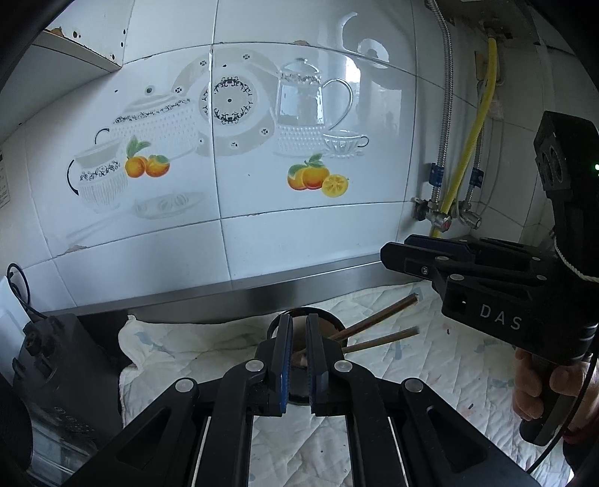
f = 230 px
depth from camera for the cup at pixel <331, 326>
In meters, please. Digits only.
0.307
Could you check which is nearer to the camera, the surface at <325, 425> or the steel ledge at pixel <261, 292>?
surface at <325, 425>
Quick one: depth of the surface at <227, 271>, in meters? Digits only.
0.354
